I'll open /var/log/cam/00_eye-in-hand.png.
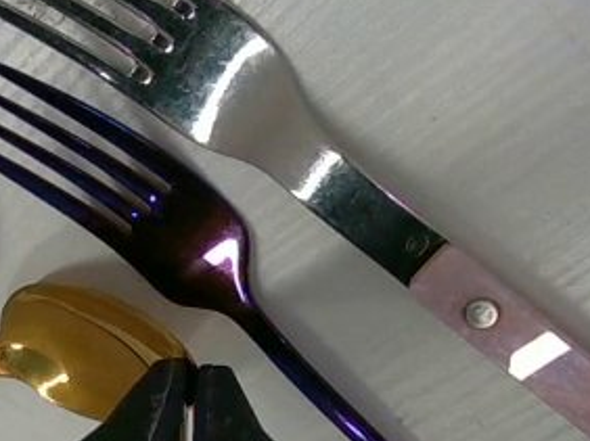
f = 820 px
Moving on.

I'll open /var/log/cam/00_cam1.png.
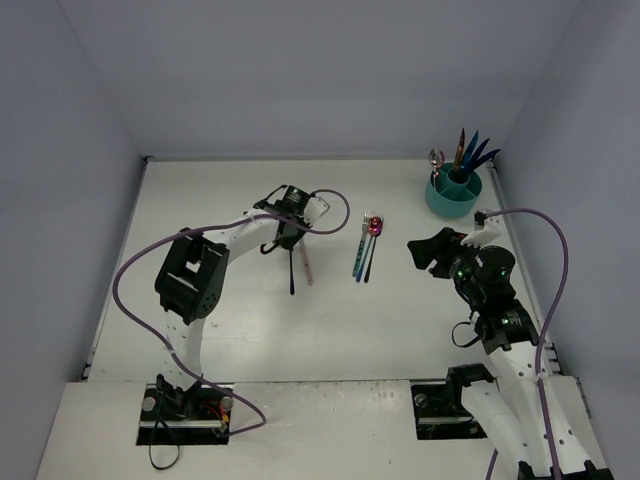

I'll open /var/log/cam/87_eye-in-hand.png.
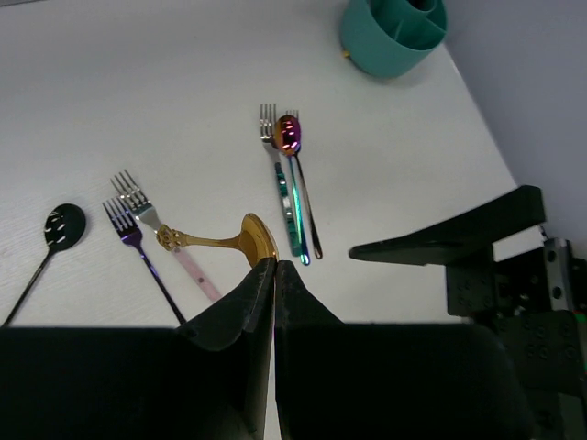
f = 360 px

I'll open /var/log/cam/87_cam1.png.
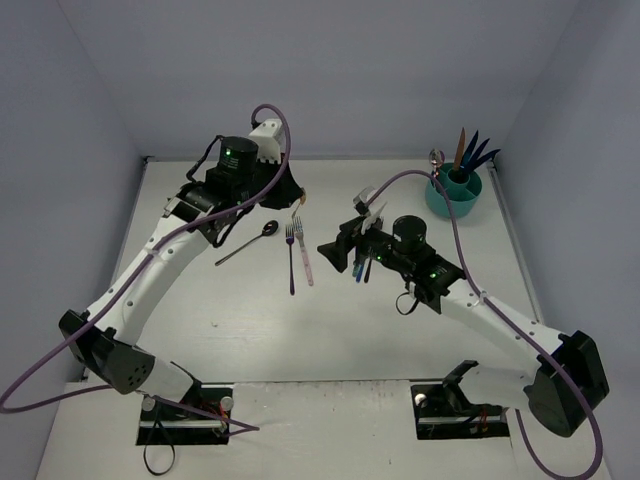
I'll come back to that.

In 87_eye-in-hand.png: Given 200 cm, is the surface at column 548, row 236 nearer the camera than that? yes
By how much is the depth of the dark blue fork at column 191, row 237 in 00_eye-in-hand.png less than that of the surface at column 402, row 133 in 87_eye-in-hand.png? 44 cm
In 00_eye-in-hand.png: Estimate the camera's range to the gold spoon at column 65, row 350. roughly 16 cm
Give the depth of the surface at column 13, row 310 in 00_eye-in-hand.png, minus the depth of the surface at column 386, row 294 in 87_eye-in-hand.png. -36 cm
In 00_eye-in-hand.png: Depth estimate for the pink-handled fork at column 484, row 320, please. roughly 14 cm
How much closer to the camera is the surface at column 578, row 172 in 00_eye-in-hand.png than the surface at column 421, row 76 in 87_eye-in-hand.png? 49 cm
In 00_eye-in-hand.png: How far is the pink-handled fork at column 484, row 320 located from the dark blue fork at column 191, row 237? roughly 5 cm
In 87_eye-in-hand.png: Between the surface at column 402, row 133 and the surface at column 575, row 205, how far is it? roughly 35 cm
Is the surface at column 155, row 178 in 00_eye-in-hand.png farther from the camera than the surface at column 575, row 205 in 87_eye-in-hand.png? no
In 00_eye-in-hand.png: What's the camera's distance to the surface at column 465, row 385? roughly 15 cm
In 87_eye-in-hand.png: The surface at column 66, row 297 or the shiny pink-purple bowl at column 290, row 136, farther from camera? the shiny pink-purple bowl at column 290, row 136
